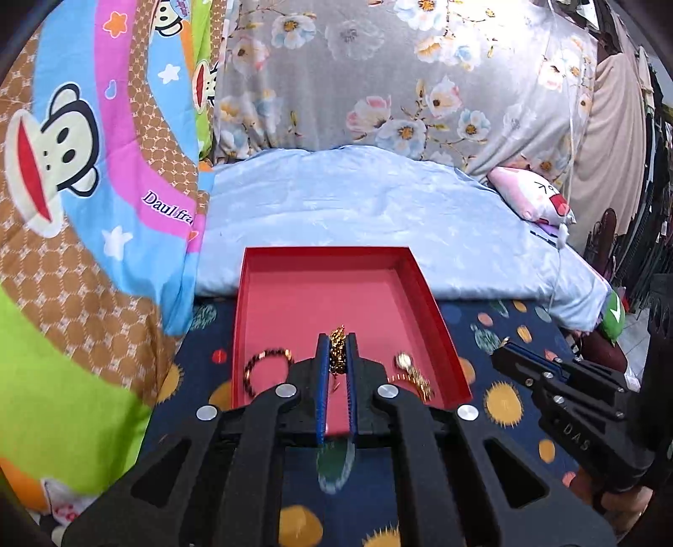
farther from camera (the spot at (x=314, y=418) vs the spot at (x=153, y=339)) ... spot at (x=153, y=339)
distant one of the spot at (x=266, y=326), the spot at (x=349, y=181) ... spot at (x=349, y=181)
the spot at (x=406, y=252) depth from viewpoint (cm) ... 38.3
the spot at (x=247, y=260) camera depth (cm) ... 34.1
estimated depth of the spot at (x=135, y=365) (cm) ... 21.4
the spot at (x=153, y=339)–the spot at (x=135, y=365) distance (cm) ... 5.0
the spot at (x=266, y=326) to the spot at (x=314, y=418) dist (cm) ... 25.4
